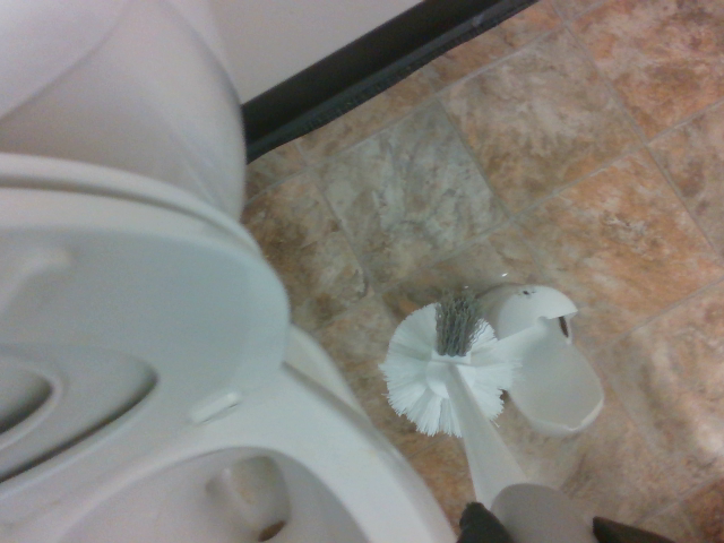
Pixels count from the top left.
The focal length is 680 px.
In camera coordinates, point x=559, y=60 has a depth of 0.93 meters.
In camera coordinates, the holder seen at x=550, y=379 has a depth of 0.77 meters.
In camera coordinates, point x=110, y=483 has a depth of 0.53 meters.
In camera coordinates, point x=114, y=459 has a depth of 0.47 meters.
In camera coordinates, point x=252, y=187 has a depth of 0.94 meters.
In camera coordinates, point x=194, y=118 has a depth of 0.40 meters.
